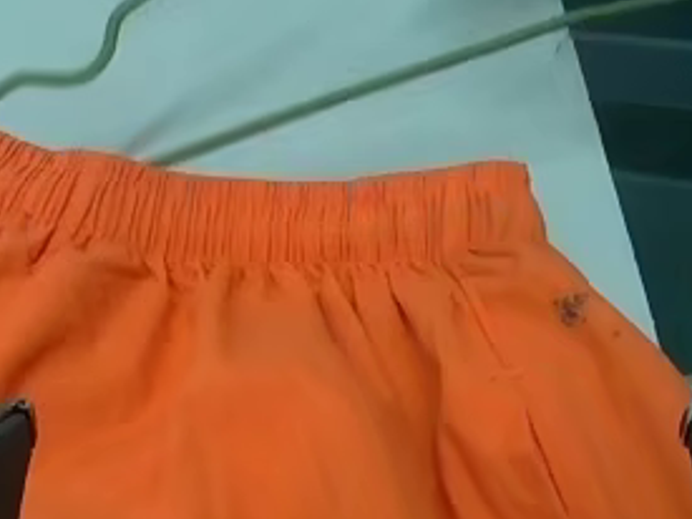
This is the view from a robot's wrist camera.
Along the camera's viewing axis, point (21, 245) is 289 millimeters out.
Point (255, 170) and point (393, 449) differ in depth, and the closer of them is point (393, 449).
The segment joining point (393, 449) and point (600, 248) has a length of 119 millimeters.
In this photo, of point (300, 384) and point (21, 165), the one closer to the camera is point (300, 384).
